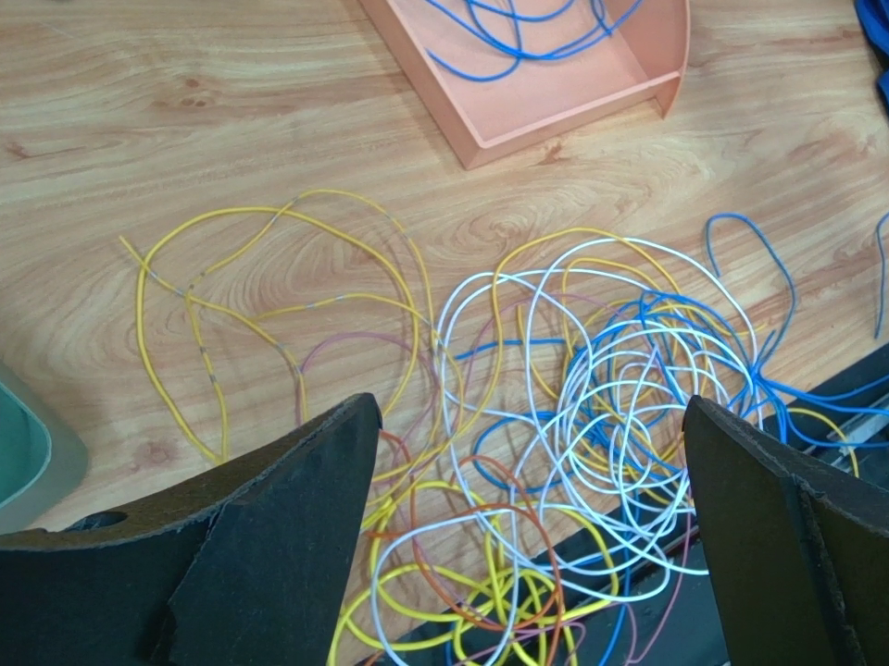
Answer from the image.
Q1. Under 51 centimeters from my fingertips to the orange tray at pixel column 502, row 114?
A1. yes

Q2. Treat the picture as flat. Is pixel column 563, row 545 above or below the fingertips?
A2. below

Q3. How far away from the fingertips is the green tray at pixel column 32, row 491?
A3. 0.165 meters

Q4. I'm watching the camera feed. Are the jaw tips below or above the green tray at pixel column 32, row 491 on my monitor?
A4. above

